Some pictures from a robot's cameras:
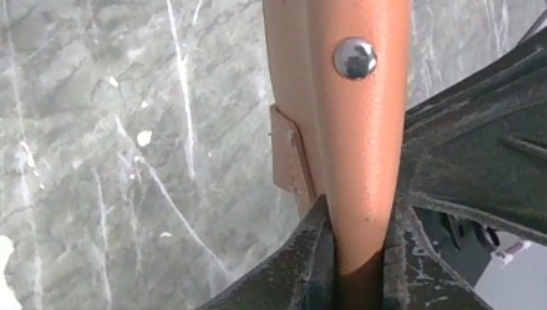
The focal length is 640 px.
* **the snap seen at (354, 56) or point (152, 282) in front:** the snap seen at (354, 56)
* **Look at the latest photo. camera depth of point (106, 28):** 29.8 cm
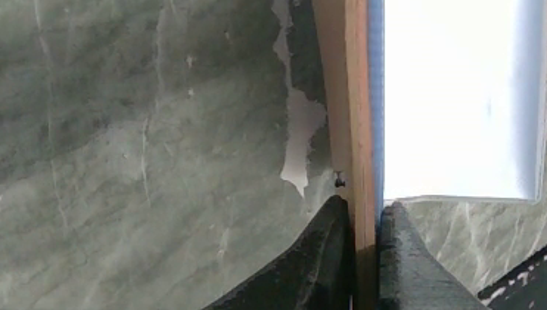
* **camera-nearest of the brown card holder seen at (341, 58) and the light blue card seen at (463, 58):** the brown card holder
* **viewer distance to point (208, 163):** 20.3 cm
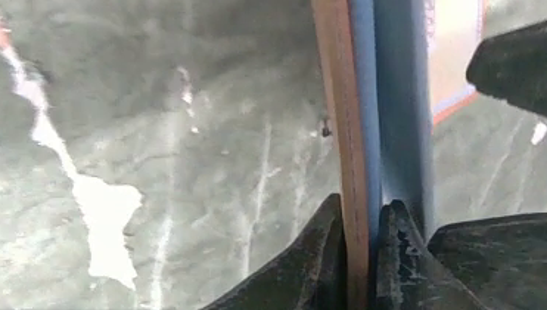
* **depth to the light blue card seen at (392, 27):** 11.8 cm
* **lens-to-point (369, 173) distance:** 12.2 cm
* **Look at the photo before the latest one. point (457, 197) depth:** 20.0 cm
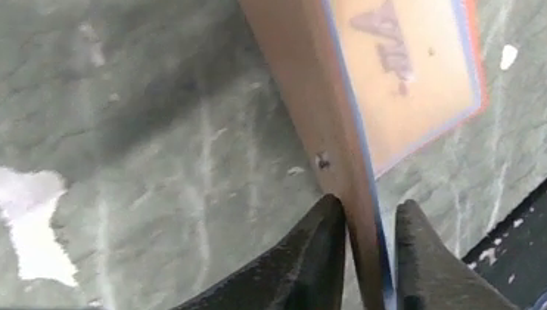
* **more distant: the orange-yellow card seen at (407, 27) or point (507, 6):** point (507, 6)
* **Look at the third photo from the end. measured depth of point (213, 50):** 19.1 cm
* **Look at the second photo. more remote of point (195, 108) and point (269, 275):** point (195, 108)
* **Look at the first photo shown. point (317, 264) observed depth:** 10.3 cm
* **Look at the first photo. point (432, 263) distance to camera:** 10.0 cm
